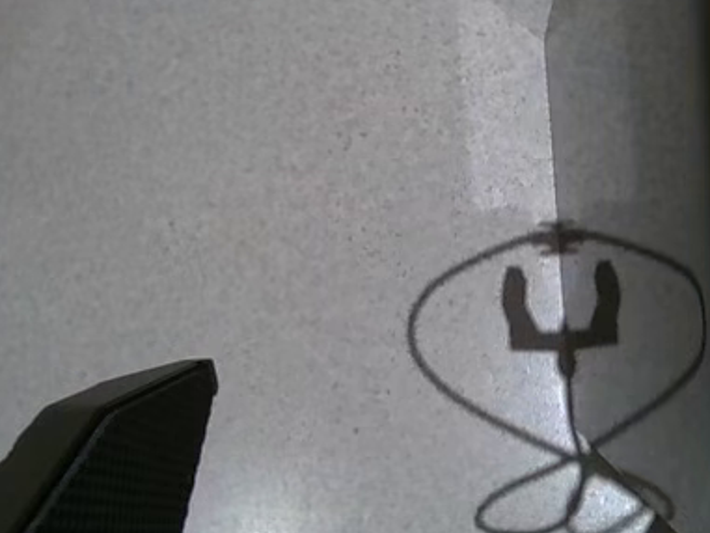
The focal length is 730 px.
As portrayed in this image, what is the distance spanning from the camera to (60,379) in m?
0.657

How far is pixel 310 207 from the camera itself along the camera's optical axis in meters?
0.584

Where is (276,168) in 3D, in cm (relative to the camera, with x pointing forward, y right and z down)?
(59.5, -6.0, -7.6)

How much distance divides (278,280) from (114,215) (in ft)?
0.533

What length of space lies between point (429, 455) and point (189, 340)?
0.219 metres

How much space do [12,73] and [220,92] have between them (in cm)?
21.2

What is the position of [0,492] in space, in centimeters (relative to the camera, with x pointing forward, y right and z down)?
(7.7, -3.6, 2.3)

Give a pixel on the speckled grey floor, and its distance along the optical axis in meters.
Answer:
(224,140), 0.613 meters

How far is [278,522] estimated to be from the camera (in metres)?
0.578

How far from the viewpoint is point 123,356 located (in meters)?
0.635

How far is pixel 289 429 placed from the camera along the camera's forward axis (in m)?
0.580

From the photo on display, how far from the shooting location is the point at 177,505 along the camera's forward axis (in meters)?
0.101

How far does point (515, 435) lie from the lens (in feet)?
1.693

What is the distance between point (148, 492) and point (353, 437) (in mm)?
479

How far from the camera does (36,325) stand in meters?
0.671
